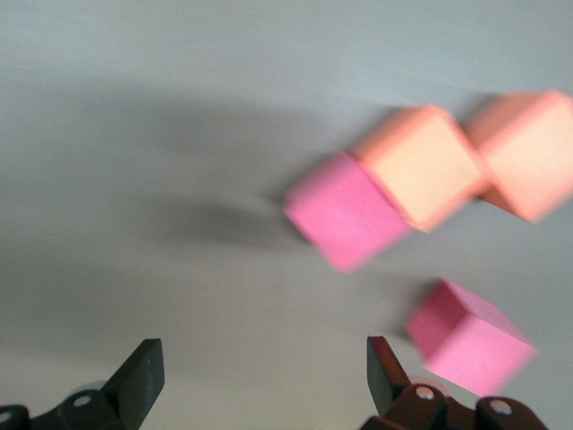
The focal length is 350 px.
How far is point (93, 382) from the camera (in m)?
0.363
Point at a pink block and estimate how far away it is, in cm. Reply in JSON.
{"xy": [337, 206], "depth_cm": 23.7}
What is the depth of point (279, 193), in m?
0.295
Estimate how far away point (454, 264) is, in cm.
31.2
